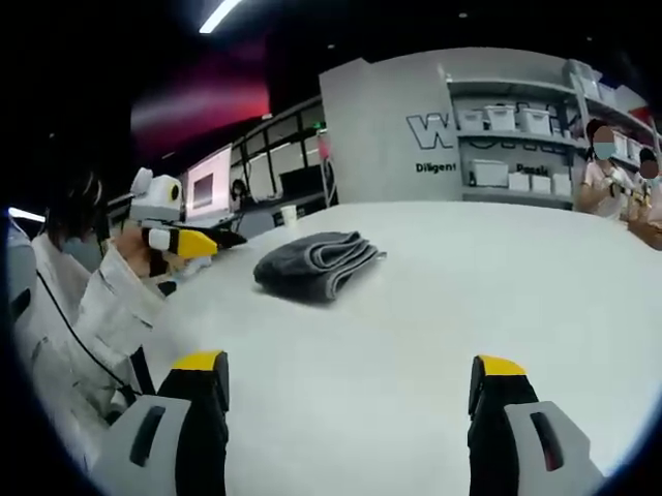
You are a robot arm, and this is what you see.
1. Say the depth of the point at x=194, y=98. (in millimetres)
~460 mm
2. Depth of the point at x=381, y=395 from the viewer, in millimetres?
~167 mm
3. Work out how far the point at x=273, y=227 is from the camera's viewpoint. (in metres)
~2.387 m
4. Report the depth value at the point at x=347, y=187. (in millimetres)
~2944 mm
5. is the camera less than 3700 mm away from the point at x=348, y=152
Yep
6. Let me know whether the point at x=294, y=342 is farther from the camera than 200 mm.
Yep
